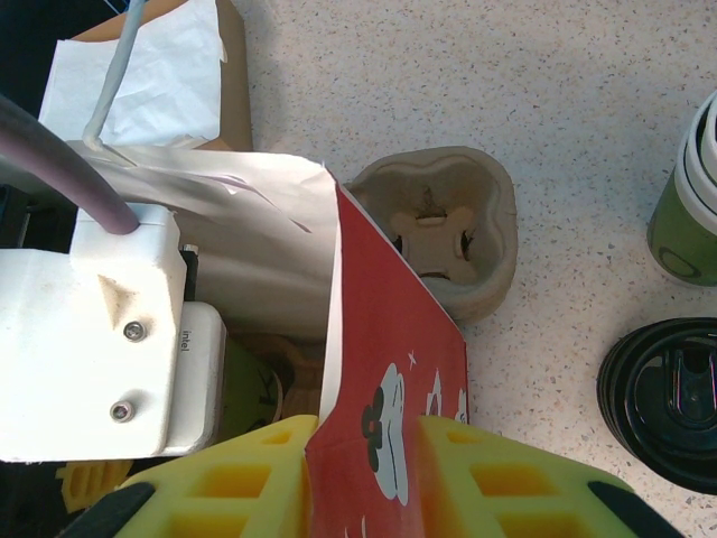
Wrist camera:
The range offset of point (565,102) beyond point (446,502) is 295 mm.
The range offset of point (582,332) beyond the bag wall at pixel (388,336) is 191 mm.
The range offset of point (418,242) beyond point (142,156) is 199 mm.
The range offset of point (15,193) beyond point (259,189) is 24 mm.
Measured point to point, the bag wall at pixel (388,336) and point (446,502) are 53 mm apart.
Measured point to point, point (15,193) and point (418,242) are 226 mm apart.
